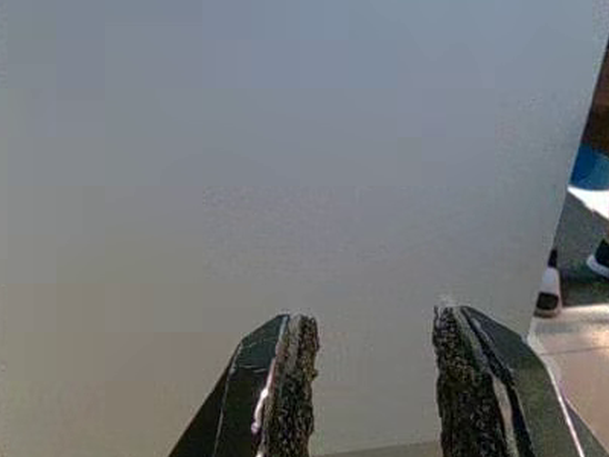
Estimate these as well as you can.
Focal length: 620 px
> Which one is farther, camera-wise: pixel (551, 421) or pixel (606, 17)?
Pixel (606, 17)
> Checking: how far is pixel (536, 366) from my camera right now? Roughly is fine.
85 mm
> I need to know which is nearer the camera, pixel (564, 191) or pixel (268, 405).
Pixel (268, 405)
